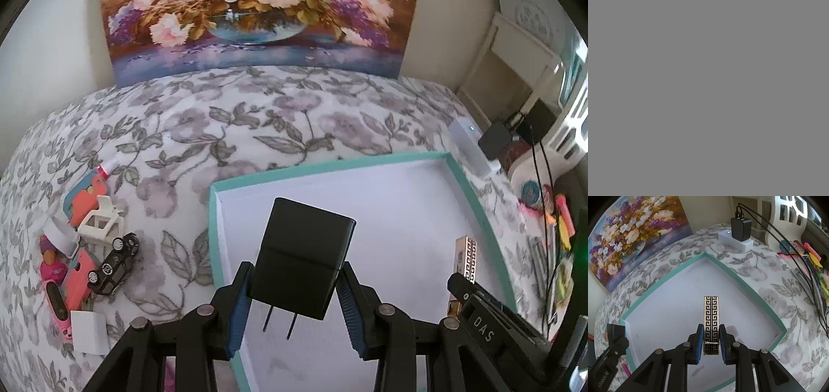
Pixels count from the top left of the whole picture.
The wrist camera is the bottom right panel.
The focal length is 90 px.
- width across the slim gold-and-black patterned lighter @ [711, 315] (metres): 0.02
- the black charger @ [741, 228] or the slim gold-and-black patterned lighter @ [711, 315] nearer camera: slim gold-and-black patterned lighter
